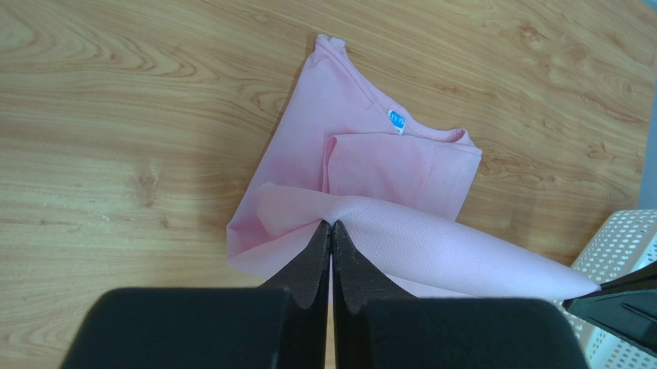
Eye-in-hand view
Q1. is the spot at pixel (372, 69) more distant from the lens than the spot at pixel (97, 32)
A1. Yes

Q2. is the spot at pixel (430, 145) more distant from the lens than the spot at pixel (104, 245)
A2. Yes

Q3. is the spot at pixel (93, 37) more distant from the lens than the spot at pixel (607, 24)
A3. No

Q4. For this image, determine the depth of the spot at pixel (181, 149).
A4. 10.6in

